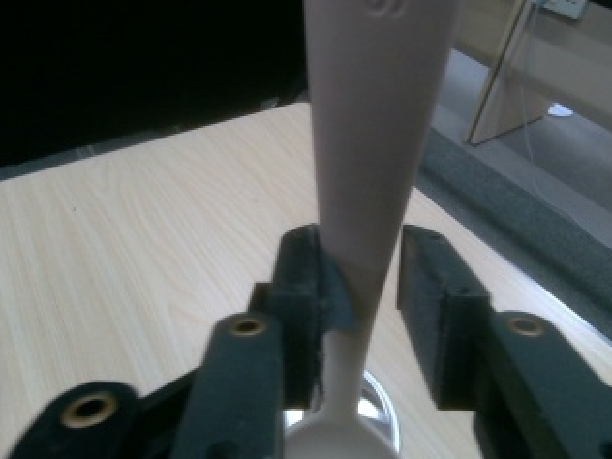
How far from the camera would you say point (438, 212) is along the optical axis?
21.77 inches

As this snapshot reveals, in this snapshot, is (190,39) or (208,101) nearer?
(190,39)

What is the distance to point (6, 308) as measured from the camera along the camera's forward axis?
0.41m

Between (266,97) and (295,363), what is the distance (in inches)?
29.02

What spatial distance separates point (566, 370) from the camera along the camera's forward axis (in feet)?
0.19

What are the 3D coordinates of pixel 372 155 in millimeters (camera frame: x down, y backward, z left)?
(-12, -69, -11)

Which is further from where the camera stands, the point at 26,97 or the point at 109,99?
the point at 109,99

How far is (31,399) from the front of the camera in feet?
1.17

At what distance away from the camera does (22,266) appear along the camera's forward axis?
449 millimetres

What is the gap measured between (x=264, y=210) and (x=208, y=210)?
6.9 cm

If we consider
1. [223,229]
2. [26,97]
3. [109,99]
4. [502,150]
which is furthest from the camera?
[502,150]

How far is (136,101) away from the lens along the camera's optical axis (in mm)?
643

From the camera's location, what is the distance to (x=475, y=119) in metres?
1.79

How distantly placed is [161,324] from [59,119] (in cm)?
37.3

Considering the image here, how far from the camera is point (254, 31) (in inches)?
26.84

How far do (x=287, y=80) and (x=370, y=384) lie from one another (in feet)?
1.88

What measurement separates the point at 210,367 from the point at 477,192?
1740 millimetres

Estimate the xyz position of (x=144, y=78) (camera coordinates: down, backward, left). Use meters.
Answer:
(-0.224, -0.630, 0.239)

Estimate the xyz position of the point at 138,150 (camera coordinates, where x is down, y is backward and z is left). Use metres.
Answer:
(-0.112, -0.599, 0.235)

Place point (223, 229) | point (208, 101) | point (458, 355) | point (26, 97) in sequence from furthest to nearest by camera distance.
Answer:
1. point (208, 101)
2. point (26, 97)
3. point (223, 229)
4. point (458, 355)

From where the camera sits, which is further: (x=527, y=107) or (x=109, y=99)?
(x=527, y=107)

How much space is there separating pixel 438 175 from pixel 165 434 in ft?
5.78

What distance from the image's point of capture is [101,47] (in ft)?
1.90
